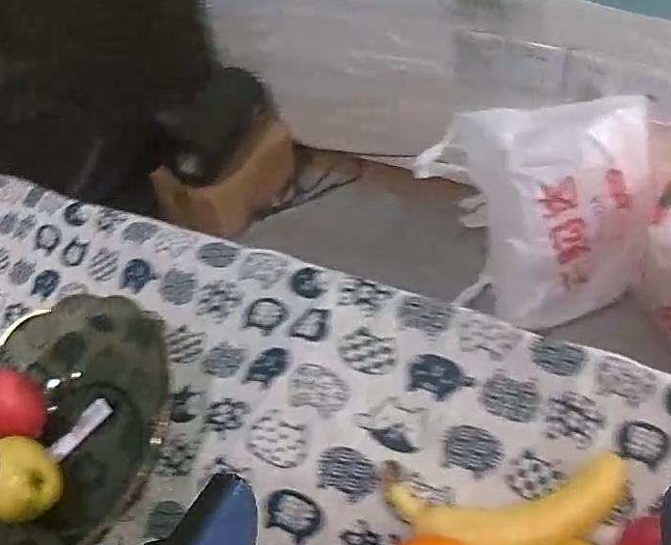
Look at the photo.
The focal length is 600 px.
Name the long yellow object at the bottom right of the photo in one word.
Banana
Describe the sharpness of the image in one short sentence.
The image is somewhat soft and blurry.
What's the z-distance of the yellow-green apple at (21, 478) from the camera?
The depth is 37.5 cm.
What's the z-distance of the red apple at (7, 406) from the camera?
Roughly 42.1 cm from the viewpoint.
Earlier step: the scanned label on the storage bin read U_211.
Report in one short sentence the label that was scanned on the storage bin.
The storage bin's label read U_211.
Find the distance between the paper strip at (84, 430) and the camera.
45.9 cm or so.
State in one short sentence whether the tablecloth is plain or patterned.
The tablecloth is patterned.
